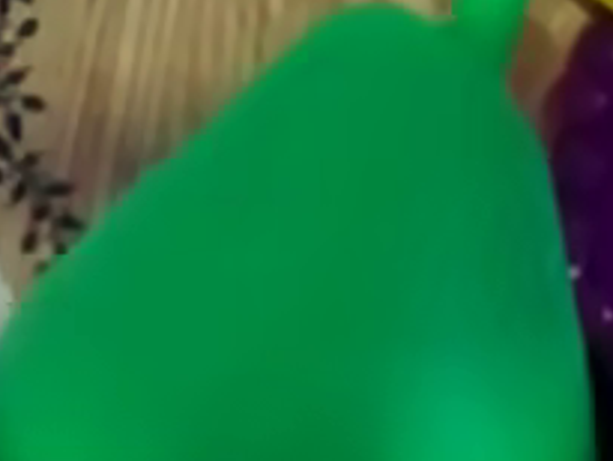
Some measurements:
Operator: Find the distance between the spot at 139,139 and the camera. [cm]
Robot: 36.6 centimeters.
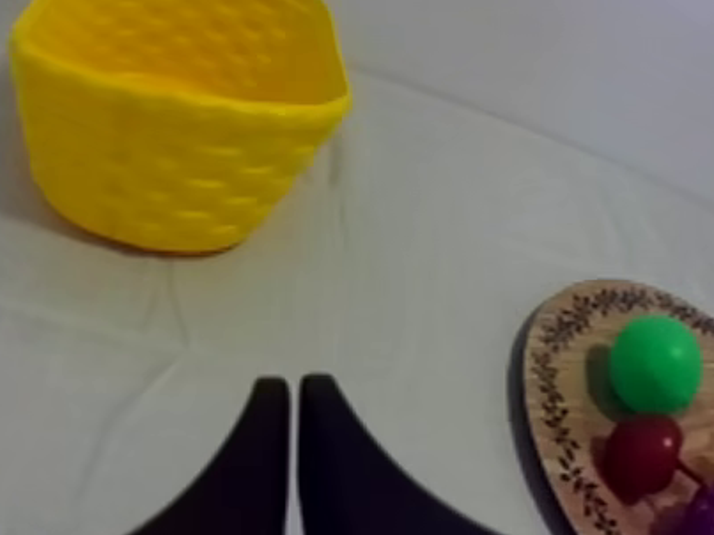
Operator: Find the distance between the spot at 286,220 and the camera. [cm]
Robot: 47.3 centimeters.
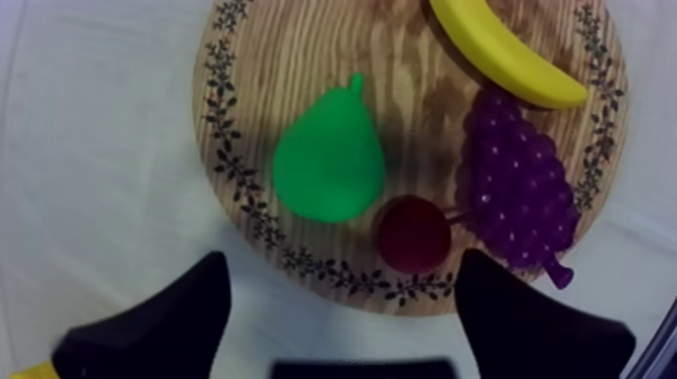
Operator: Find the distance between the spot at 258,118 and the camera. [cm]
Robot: 26.9 centimeters.
